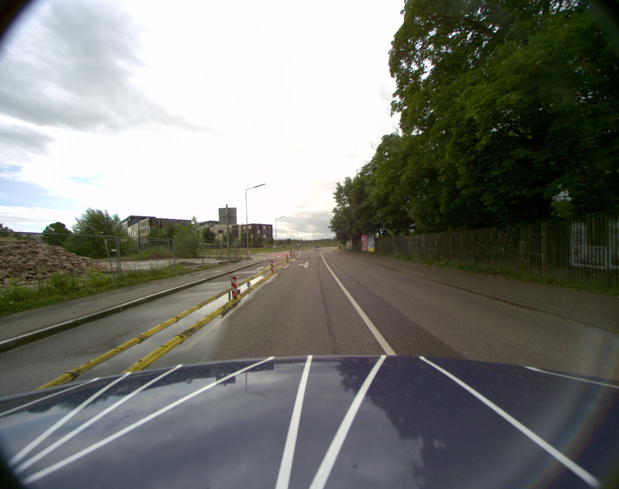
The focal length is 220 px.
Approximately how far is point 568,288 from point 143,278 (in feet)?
51.1

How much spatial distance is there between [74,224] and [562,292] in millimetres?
56977

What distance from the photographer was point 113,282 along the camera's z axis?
862 centimetres

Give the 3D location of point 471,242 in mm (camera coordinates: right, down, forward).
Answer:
(7755, -218, 10515)

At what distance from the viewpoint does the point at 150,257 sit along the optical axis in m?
29.8

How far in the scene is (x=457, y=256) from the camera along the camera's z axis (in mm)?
11394

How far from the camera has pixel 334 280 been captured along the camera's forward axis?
32.8 ft

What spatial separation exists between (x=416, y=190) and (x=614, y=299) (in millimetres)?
6362

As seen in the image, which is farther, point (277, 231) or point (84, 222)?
point (277, 231)

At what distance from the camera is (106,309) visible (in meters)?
6.17

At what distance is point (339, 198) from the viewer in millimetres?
35345

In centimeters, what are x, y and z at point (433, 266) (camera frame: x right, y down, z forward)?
(704, 114, 1245)

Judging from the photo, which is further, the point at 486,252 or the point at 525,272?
the point at 486,252

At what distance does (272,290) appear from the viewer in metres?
8.35

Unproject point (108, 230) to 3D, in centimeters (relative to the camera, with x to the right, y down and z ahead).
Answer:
(-3510, -284, 3779)

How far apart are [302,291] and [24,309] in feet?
24.4

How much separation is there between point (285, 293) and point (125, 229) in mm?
48179

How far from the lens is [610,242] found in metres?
5.57

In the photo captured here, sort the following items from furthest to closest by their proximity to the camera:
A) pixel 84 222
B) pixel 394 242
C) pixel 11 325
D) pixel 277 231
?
pixel 277 231 → pixel 84 222 → pixel 394 242 → pixel 11 325

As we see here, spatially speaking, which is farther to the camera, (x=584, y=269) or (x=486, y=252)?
(x=486, y=252)

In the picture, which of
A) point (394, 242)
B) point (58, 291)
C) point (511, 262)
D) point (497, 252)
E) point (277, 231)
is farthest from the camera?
point (277, 231)

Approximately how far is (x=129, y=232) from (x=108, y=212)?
37.5ft

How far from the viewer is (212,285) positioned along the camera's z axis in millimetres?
10235
